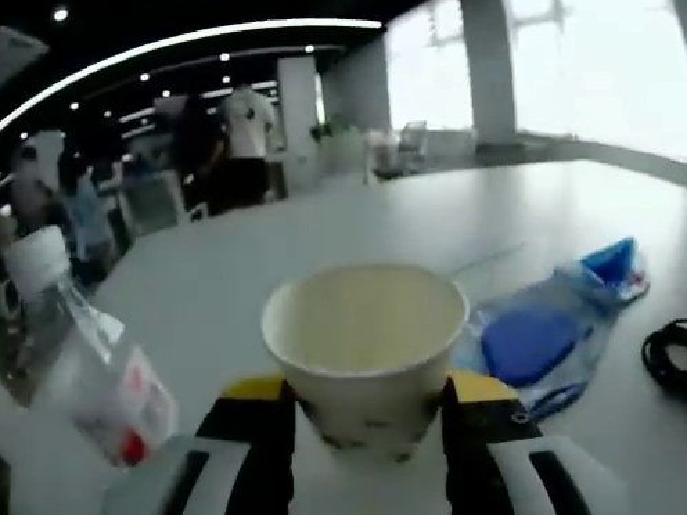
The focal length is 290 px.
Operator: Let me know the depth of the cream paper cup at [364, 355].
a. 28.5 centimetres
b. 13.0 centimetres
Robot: b
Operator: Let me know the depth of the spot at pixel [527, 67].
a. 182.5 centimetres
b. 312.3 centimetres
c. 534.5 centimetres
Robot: a
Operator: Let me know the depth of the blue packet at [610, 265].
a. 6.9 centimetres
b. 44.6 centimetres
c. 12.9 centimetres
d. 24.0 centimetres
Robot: d
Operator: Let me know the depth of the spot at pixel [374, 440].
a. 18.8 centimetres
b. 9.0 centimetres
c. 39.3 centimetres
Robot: b
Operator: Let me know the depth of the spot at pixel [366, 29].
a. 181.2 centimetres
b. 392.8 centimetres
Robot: b
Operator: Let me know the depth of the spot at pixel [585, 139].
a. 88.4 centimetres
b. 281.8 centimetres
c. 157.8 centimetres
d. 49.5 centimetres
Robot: c
